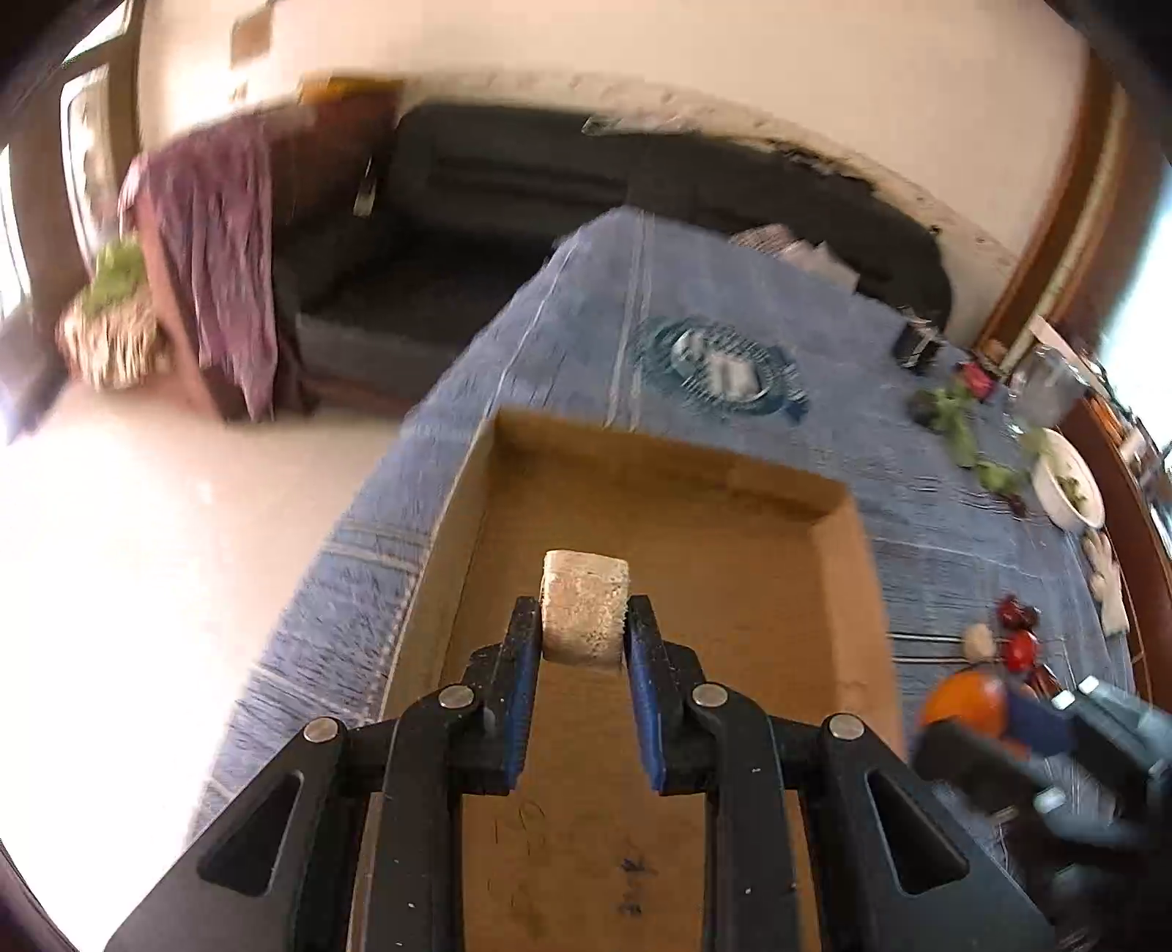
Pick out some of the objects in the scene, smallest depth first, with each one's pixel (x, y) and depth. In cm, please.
cardboard box: [765, 570]; 22.5 cm
black leather sofa: [472, 201]; 110.0 cm

